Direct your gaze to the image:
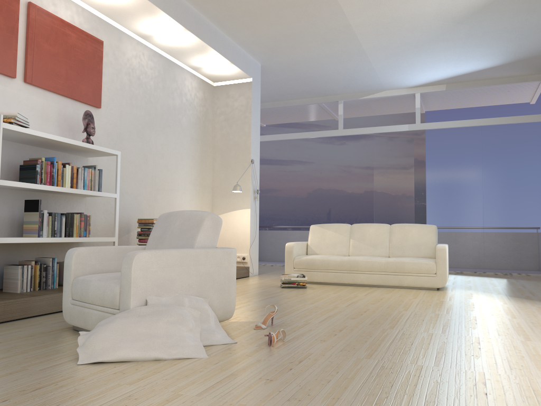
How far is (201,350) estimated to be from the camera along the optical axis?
263 centimetres

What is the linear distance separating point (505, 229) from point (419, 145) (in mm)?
2199

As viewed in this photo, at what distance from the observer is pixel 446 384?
2.16 metres

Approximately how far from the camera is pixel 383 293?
5513 mm

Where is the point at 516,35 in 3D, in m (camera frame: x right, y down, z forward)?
(3.54, -2.42, 6.75)

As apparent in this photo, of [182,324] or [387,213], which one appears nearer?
[182,324]

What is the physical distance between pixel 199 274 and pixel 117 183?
232 cm

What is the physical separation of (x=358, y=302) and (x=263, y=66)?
15.9 feet

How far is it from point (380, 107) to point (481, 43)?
132 inches

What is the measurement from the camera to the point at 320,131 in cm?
988

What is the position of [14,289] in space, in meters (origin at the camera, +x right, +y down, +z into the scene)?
(-2.18, 0.73, 3.98)

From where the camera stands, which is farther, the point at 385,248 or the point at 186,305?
the point at 385,248

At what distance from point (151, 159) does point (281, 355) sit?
4.29m

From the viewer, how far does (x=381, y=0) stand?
581cm

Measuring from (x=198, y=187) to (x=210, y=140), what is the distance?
35.2 inches

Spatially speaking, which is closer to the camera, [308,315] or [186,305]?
[186,305]

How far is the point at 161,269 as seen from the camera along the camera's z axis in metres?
2.92

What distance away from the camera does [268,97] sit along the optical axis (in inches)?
392

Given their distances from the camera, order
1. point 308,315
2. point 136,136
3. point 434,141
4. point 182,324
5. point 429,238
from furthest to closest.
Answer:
point 434,141, point 429,238, point 136,136, point 308,315, point 182,324

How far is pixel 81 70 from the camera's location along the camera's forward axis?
5.13 m

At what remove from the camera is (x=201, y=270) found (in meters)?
3.15

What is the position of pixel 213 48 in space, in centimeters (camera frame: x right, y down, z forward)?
(-79, -215, 651)

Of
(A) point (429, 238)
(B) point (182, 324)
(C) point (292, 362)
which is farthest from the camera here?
(A) point (429, 238)
